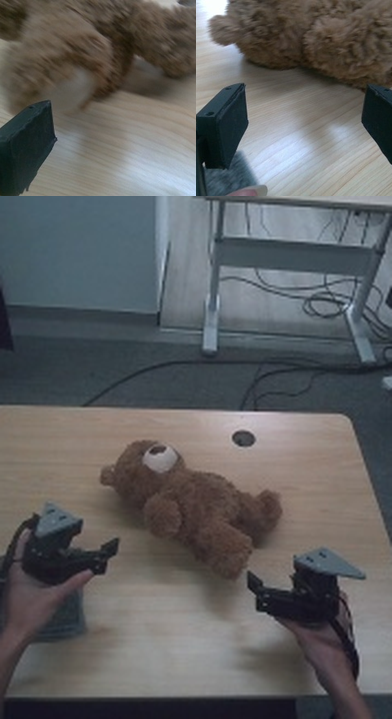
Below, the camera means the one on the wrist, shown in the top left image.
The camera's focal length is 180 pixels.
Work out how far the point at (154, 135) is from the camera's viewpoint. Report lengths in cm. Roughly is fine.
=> About 18 centimeters
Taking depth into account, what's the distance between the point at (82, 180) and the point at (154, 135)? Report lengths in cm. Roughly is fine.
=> About 8 centimeters
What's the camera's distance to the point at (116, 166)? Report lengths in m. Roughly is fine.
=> About 0.17 meters
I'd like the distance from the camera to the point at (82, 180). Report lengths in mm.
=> About 166 millimeters
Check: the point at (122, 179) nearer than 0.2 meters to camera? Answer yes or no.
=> Yes
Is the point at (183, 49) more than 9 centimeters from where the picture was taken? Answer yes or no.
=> Yes
